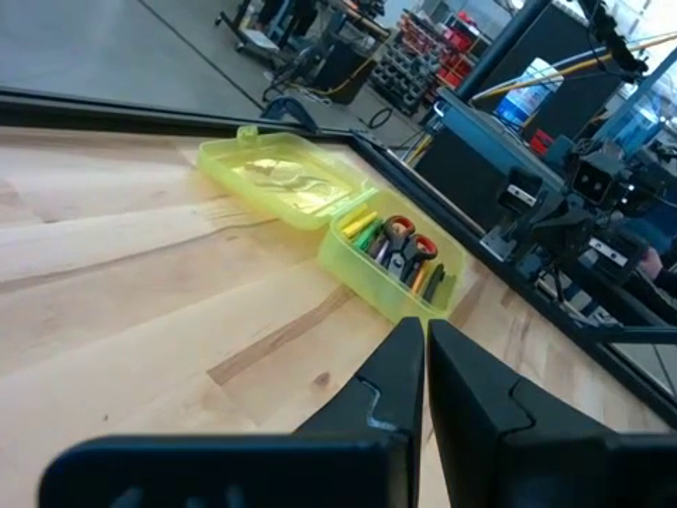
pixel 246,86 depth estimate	108 in
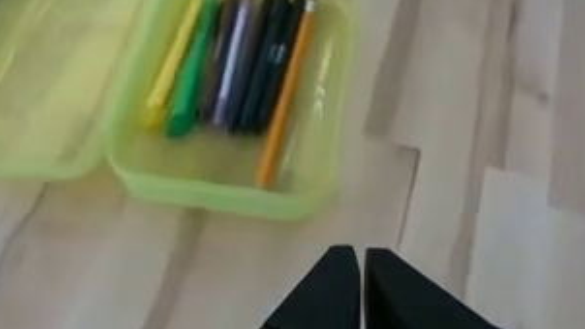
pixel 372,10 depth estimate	20 in
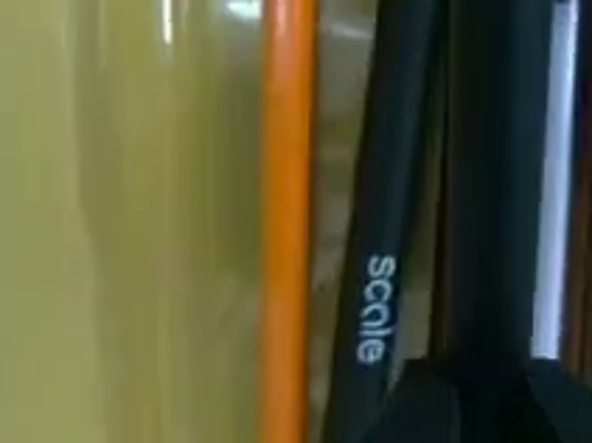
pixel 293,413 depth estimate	6 in
